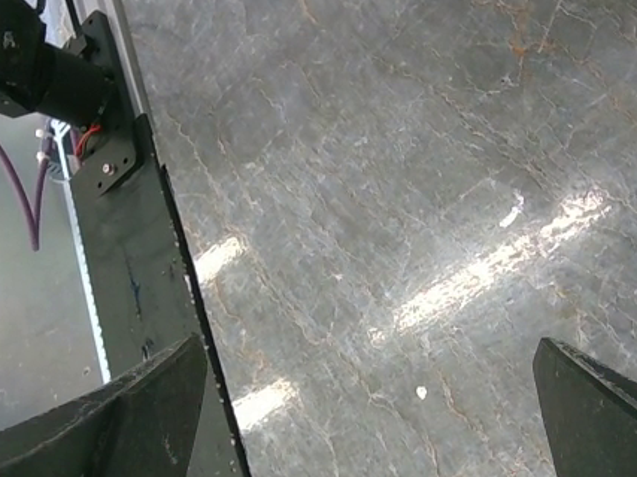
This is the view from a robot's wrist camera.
distance camera the spot at <446, 385>
(in mm) Digits only.

336

Camera-to-spot at <234, 11> range (mm)? Digits only.

515

Determine whether the spot at <598, 343> or the spot at <563, 35> is closer to the camera.

spot at <598, 343>

